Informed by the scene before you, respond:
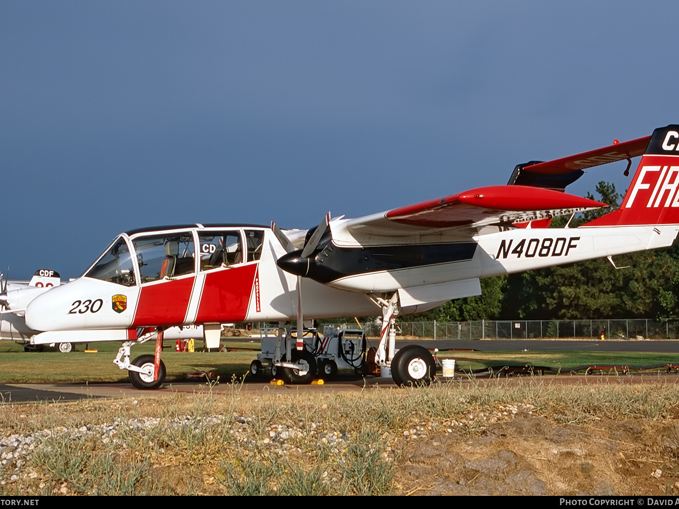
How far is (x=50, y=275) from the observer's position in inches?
1320

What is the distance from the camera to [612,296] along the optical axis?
206 feet

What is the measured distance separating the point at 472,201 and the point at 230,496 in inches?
253

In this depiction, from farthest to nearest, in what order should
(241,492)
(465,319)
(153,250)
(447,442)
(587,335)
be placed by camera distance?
(465,319) → (587,335) → (153,250) → (447,442) → (241,492)

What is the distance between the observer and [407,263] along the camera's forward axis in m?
13.7

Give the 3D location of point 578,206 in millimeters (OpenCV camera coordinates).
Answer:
(3632, -728, 11085)

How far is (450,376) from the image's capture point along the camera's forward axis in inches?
573

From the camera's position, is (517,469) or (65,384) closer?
(517,469)

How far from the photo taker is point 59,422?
25.1 feet

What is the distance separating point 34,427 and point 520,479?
478 cm

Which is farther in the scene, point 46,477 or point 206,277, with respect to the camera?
point 206,277

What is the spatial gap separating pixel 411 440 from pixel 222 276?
24.7 feet

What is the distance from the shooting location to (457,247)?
14018mm

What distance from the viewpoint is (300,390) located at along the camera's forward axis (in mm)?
12825

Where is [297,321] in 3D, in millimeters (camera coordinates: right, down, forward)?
(-794, 1282, 14001)

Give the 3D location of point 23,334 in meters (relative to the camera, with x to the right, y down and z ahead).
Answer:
(-11.11, 2.80, 26.11)

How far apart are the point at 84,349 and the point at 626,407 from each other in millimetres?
38203

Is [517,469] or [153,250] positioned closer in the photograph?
[517,469]

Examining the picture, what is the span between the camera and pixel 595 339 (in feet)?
188

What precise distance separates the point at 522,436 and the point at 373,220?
5.96 meters

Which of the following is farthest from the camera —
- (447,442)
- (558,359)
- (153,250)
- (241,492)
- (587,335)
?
(587,335)

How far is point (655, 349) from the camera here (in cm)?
3646

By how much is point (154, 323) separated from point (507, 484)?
353 inches
